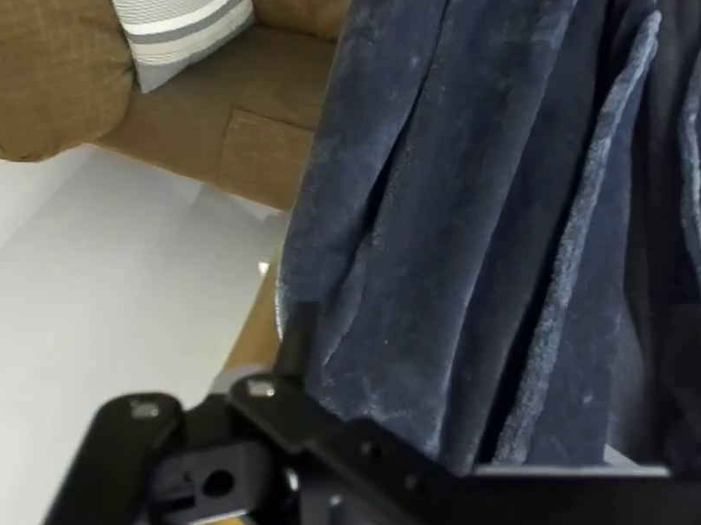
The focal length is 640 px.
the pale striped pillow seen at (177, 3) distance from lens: 122.1 cm
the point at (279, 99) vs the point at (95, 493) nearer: the point at (95, 493)
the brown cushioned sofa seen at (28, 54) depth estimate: 117.5 cm
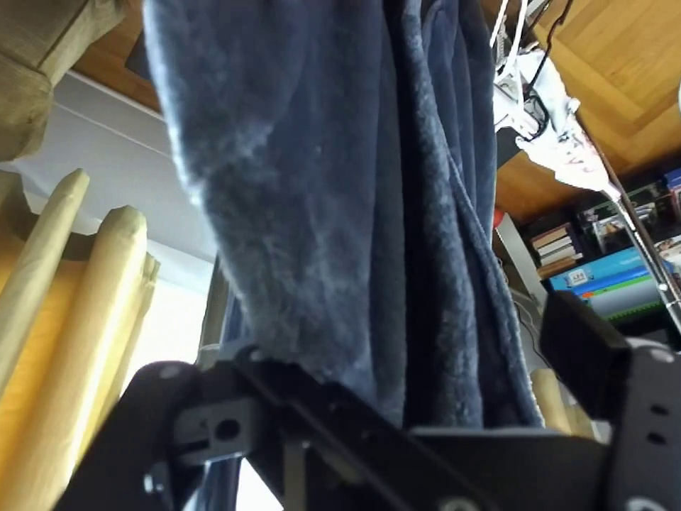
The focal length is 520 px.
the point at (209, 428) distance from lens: 11.2 cm
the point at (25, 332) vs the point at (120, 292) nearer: the point at (25, 332)
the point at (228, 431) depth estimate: 11.4 cm
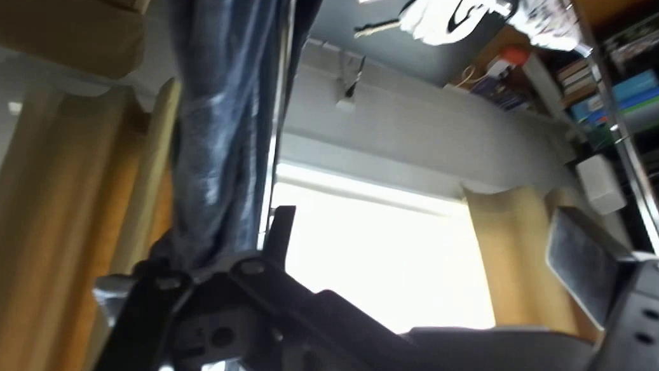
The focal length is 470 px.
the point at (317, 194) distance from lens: 163.2 cm
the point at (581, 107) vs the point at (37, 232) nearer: the point at (37, 232)
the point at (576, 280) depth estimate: 14.2 cm
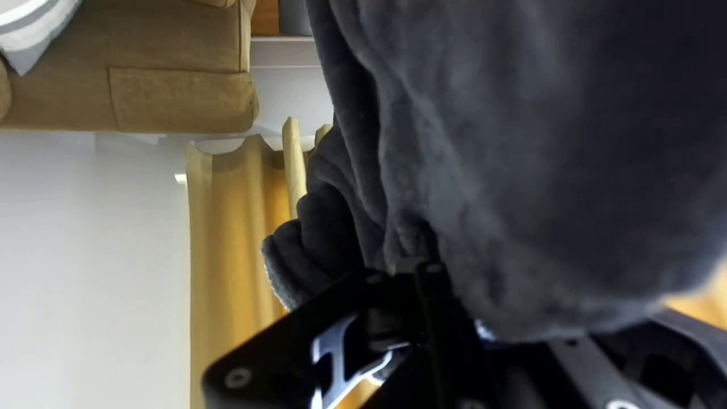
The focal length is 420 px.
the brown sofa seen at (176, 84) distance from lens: 113.1 cm
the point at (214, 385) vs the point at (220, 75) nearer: the point at (214, 385)
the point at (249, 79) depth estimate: 118.3 cm
